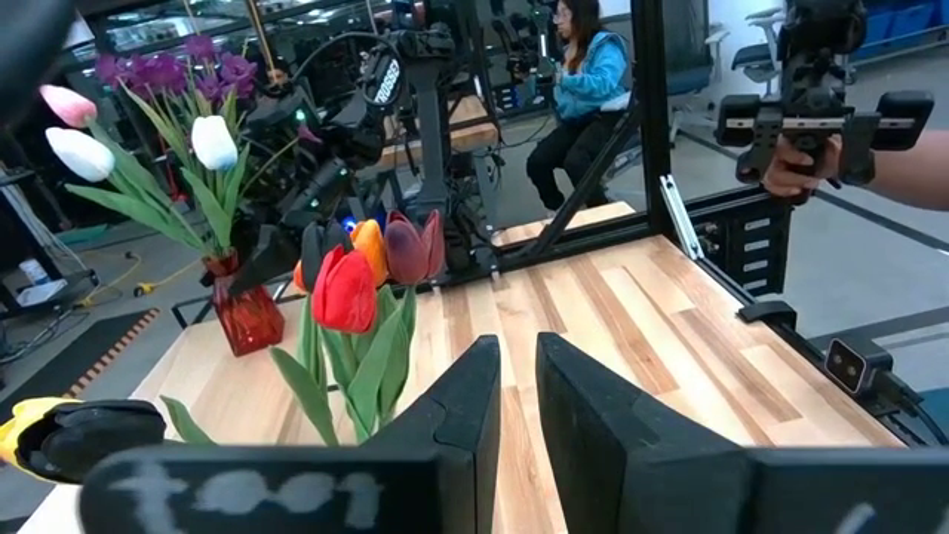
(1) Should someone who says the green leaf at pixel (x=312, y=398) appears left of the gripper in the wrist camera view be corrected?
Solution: No
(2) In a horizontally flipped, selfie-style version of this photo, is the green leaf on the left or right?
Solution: Right
